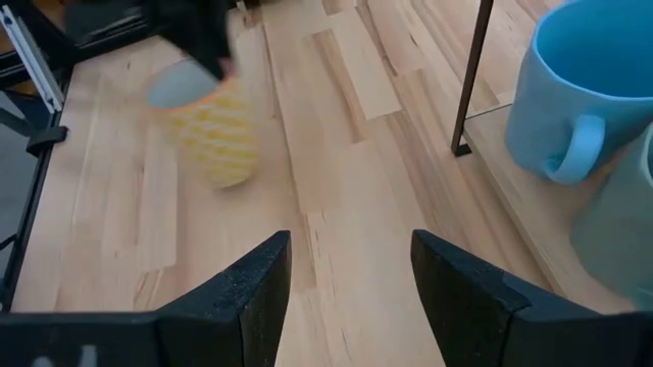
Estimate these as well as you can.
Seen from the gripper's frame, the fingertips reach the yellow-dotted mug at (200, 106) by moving 5 inches left, 1 inch up and 7 inches forward.
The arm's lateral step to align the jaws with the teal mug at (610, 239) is 6 inches right.
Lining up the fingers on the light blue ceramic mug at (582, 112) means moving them 5 inches right and 1 inch up.
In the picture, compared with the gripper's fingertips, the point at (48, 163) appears higher.
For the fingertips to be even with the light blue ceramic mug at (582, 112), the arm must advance 3 inches.
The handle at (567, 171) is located 6 inches from the end effector's fingertips.
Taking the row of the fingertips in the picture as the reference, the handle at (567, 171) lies above it.
